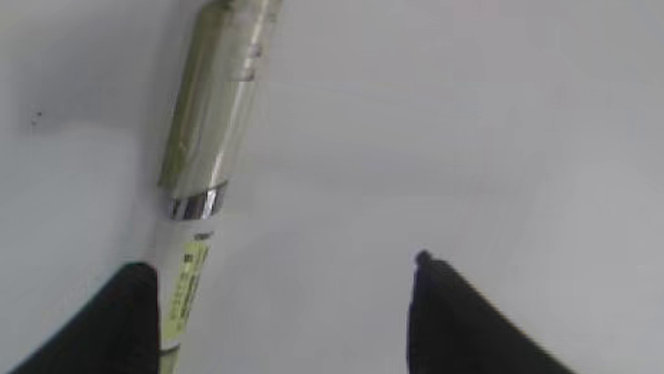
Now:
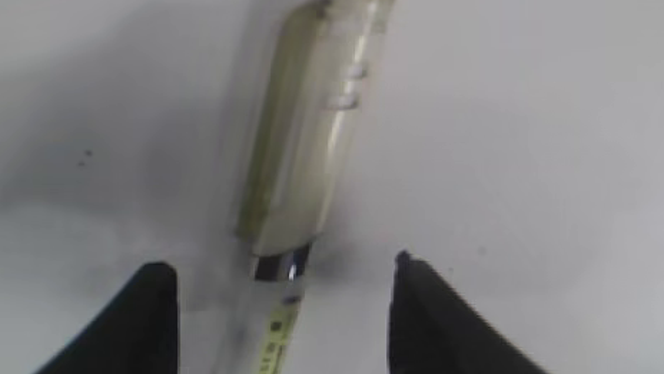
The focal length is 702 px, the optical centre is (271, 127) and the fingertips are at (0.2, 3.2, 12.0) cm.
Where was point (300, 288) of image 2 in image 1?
[211, 225]
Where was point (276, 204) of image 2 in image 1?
[191, 156]
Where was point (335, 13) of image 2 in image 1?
[236, 6]
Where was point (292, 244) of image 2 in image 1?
[203, 188]
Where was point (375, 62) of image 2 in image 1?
[267, 45]
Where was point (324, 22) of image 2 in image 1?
[228, 13]
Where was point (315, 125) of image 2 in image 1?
[221, 92]
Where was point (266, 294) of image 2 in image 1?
[181, 231]
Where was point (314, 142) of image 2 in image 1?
[221, 106]
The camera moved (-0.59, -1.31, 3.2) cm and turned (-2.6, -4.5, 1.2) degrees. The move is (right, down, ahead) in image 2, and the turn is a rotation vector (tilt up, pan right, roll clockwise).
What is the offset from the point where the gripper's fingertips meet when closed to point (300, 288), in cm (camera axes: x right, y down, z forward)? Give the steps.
Match in image 1: (211, 225)
Lens distortion: small
With the camera's turn undone = (211, 225) rotated by (2.6, 4.5, -1.2) degrees = (268, 193)
Parallax in y = 193 − 288 = -95 px
Pixels from centre = 193 − 127 = 66 px
Depth = (focal length × move down − pixels from centre × move ahead) / parallax = (702 × (-1.31) − 66 × 3.2) / (-95) = (-919.62 − 211.2) / (-95) = -1130.82 / (-95) = 11.9 cm
Right of the camera = (x − centre x) × depth / focal length = (300 − 271) × 11.9 / 702 = 0.5 cm
Down from the camera = (y − centre y) × depth / focal length = (288 − 127) × 11.9 / 702 = 2.7 cm
Offset = (right, down, depth) − fingertips = (0.5, 2.7, 11.9) − (0.2, 3.2, 12.0) = (0.3, -0.5, -0.1) cm
Between the fingers? yes
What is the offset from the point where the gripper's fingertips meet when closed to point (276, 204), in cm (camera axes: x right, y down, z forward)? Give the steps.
Match in image 1: (191, 156)
Lens distortion: small
With the camera's turn undone = (191, 156) rotated by (2.6, 4.5, -1.2) degrees = (247, 125)
Parallax in y = 125 − 204 = -79 px
Pixels from centre = 125 − 127 = -2 px
Depth = (focal length × move down − pixels from centre × move ahead) / parallax = (702 × (-1.31) − (-2) × 3.2) / (-79) = (-919.62 − (-6.4)) / (-79) = -913.22 / (-79) = 11.6 cm
Right of the camera = (x − centre x) × depth / focal length = (276 − 271) × 11.6 / 702 = 0.1 cm
Down from the camera = (y − centre y) × depth / focal length = (204 − 127) × 11.6 / 702 = 1.3 cm
Offset = (right, down, depth) − fingertips = (0.1, 1.3, 11.6) − (0.2, 3.2, 12.0) = (-0.1, -1.9, -0.4) cm
Between the fingers? no
